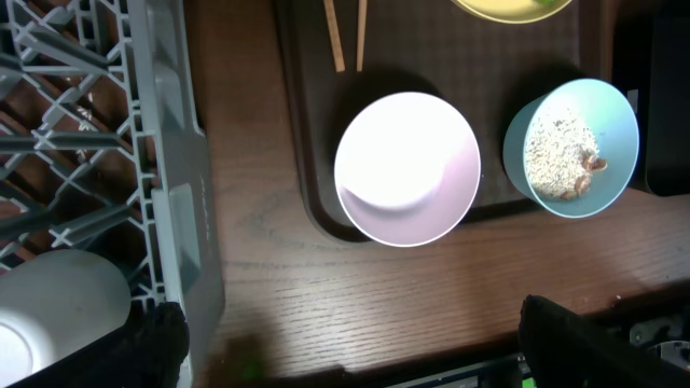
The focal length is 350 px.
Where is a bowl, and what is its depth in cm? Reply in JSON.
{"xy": [408, 165], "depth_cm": 31.3}
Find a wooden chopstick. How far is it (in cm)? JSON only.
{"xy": [331, 19], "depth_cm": 28.7}
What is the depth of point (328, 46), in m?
0.291
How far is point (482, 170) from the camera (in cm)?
33.6
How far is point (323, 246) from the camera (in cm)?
31.6
